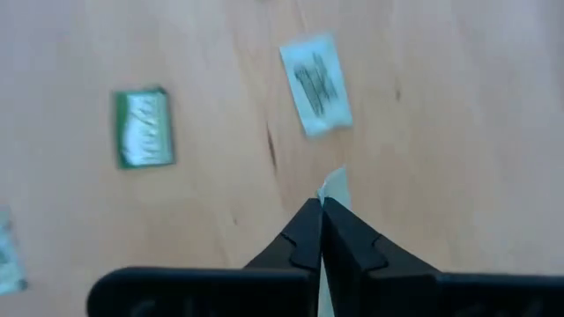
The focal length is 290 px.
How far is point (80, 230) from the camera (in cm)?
19.5
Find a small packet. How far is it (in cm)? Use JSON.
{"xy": [310, 58], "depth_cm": 19.0}
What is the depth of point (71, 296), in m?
0.194
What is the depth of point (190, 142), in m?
0.193
